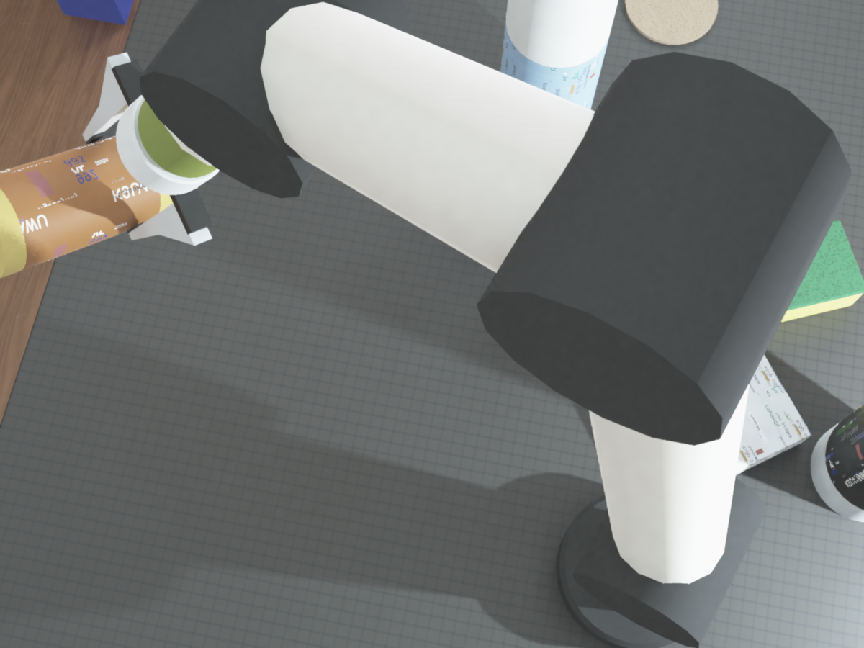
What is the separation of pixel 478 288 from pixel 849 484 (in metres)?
0.36

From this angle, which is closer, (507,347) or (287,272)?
(507,347)

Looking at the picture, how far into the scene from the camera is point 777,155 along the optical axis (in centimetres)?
39.0

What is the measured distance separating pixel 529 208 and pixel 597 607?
1.897 feet

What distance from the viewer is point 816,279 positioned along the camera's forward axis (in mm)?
1012

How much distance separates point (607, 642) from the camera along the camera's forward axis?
932mm

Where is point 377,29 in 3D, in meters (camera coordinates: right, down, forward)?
(-0.025, -0.135, 0.526)

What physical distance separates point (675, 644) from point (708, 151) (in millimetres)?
658

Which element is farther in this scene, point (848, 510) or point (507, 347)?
point (848, 510)

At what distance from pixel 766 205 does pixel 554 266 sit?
7.5 centimetres

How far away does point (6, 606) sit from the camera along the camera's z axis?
0.96 m

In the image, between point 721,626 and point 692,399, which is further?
point 721,626

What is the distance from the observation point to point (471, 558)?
3.191ft

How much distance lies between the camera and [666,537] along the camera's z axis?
653 millimetres

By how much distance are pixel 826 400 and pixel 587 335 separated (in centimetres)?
69.9

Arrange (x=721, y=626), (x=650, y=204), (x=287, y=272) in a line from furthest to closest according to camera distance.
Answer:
1. (x=287, y=272)
2. (x=721, y=626)
3. (x=650, y=204)

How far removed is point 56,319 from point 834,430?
0.69 meters

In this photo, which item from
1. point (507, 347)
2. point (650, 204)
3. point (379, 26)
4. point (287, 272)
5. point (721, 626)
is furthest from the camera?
point (287, 272)

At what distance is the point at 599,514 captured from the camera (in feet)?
3.12

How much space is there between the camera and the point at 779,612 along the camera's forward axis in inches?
37.69

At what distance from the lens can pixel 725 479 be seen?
1.954 ft

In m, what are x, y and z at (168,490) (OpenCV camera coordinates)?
(-0.228, 0.144, 0.992)

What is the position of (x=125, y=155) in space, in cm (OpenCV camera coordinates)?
(-18.4, -10.1, 69.0)
